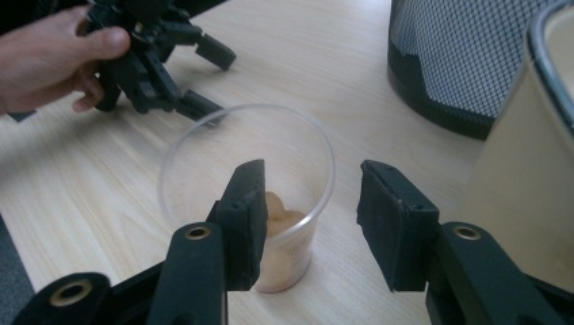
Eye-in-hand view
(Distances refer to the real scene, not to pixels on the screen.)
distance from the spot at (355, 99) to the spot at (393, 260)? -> About 0.227 m
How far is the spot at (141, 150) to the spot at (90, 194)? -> About 0.055 m
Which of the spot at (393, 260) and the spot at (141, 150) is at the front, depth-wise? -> The spot at (393, 260)
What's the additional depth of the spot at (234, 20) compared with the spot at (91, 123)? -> About 0.116 m
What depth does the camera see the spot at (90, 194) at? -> About 0.244 m
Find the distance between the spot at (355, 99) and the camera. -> About 0.284 m
